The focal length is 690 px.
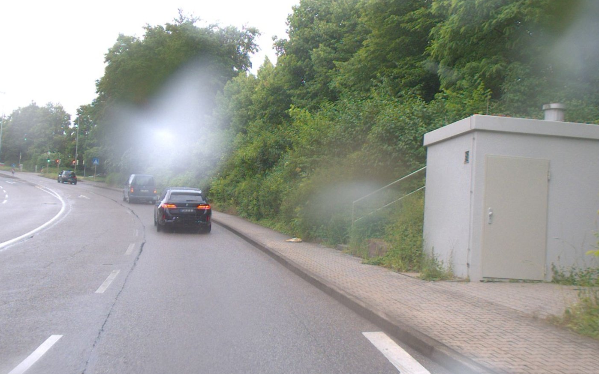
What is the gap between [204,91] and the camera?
2719 inches

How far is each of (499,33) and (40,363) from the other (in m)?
21.2

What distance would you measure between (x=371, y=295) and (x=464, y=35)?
545 inches

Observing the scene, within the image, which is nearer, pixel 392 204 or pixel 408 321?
pixel 408 321

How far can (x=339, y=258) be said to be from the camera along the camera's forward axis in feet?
49.1

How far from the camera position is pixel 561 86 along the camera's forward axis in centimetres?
1964

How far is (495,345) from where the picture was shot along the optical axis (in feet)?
21.6

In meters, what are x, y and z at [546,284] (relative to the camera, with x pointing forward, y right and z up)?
(11.18, 3.91, -1.47)

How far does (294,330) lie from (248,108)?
1775 inches

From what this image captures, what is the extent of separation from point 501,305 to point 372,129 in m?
13.7

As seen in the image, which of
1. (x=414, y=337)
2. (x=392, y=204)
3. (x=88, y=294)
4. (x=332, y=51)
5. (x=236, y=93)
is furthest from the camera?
(x=236, y=93)

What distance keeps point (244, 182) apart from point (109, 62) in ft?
163

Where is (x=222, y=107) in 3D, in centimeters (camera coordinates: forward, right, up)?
(5937, -664, 655)

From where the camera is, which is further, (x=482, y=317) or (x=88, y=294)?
(x=88, y=294)

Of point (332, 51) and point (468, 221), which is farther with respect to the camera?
point (332, 51)

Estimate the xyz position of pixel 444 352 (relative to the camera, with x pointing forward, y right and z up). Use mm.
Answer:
(6368, 1317, -1443)

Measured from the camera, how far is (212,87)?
243 feet

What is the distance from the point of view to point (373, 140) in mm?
20422

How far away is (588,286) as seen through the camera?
8.15 metres

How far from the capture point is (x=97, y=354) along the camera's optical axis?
6393 mm

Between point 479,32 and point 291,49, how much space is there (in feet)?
67.4

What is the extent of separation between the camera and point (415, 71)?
88.6 feet

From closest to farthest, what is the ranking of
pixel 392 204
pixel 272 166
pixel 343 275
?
1. pixel 343 275
2. pixel 392 204
3. pixel 272 166
